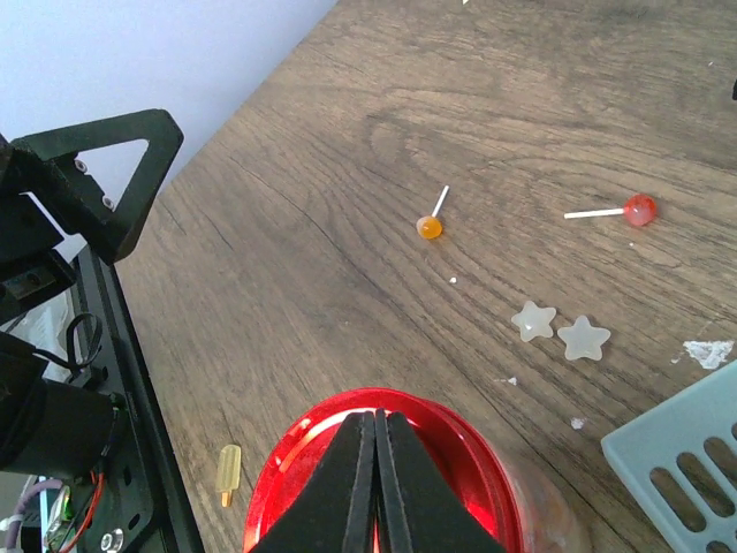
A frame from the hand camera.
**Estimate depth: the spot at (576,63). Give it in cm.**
29.0 cm

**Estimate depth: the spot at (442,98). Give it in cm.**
34.2 cm

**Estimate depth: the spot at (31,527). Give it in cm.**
35.1 cm

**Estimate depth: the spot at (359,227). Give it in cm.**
32.3 cm

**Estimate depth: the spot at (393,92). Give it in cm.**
37.8 cm

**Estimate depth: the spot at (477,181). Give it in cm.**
28.7 cm

